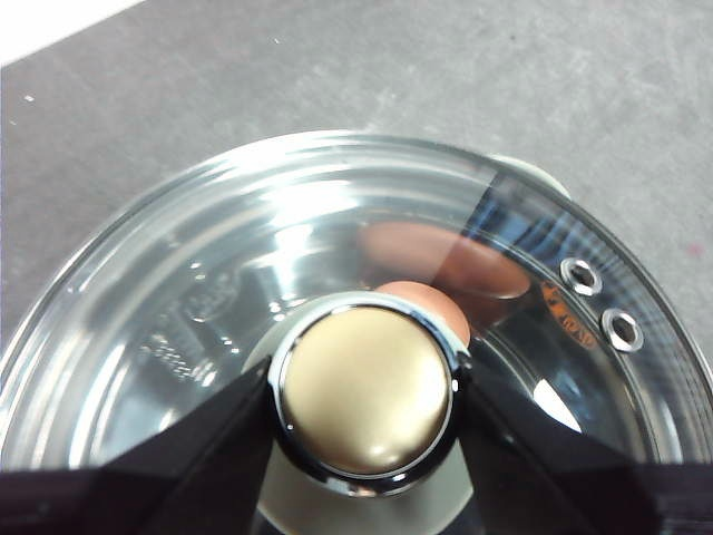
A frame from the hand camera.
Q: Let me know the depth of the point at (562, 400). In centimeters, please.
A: 21.3 cm
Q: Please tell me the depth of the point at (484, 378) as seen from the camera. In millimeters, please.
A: 113 mm
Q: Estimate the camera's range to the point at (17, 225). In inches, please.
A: 14.7 in
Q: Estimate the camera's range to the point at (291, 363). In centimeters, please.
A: 11.1 cm
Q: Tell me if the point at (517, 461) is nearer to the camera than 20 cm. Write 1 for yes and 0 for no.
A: 1
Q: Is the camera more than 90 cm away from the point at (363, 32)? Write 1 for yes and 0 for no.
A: 0
